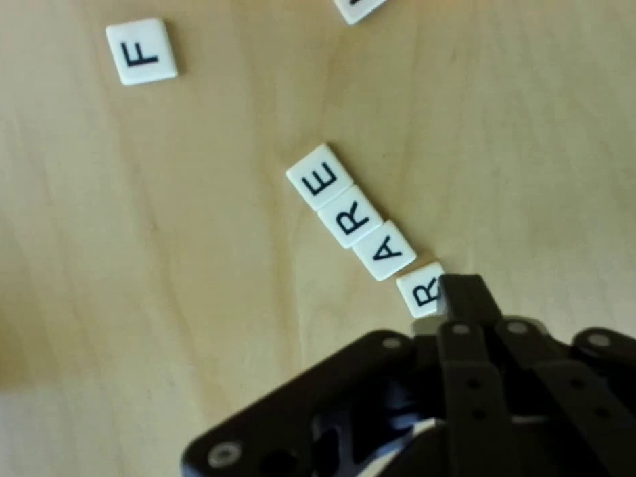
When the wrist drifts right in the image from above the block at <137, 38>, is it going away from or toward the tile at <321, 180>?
Toward

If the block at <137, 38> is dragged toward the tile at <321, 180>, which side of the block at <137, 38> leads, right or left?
Right

